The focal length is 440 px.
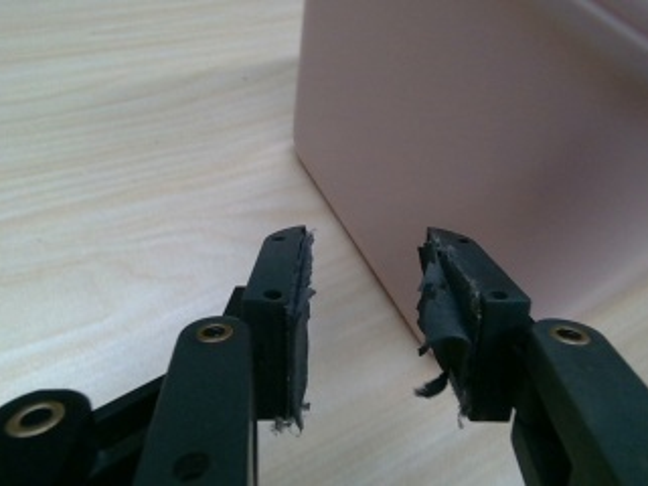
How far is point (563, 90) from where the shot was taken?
9.8 cm

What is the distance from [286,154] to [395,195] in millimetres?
84

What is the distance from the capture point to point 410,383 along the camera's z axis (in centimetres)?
16.3

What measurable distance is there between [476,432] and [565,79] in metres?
0.12

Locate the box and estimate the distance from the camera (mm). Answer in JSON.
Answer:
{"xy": [527, 130], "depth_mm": 109}

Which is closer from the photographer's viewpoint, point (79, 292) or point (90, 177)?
point (79, 292)

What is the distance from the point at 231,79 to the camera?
25.8cm

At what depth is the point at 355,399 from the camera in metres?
0.16

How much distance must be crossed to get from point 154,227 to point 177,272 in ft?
0.08

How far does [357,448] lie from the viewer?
0.15 meters

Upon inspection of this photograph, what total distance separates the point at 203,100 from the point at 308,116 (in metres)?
0.08

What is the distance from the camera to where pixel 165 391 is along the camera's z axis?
0.06m

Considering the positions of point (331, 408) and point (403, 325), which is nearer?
point (331, 408)

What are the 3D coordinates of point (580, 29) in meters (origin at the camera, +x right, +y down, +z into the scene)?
(0.054, -0.045, 0.090)

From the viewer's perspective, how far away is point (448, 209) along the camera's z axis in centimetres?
12.9

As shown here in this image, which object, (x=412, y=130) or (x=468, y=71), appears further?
(x=412, y=130)

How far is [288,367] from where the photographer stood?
79mm

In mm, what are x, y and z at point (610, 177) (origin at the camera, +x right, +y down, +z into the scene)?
(65, -15, 99)
